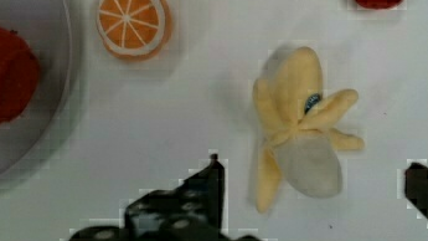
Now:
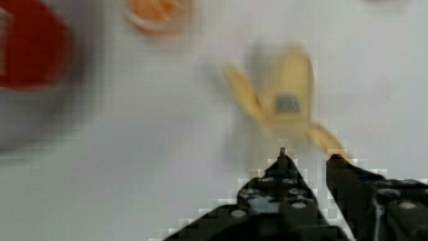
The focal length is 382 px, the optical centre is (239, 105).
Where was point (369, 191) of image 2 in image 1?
on the gripper
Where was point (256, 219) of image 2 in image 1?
on the gripper
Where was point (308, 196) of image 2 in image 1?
on the gripper
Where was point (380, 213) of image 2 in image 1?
on the gripper
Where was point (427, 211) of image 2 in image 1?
on the gripper
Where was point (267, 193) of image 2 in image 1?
on the gripper
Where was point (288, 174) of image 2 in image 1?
on the gripper
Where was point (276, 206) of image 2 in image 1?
on the gripper
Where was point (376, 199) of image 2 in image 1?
on the gripper
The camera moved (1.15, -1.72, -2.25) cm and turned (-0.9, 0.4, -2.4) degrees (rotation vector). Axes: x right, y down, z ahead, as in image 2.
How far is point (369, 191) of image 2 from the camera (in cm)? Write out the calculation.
Match in image 1: it moves with the camera, so can't triangulate
Depth by eye ≈ 13.2 cm
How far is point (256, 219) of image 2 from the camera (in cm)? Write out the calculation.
Match in image 1: it moves with the camera, so can't triangulate
Depth by eye ≈ 10.8 cm
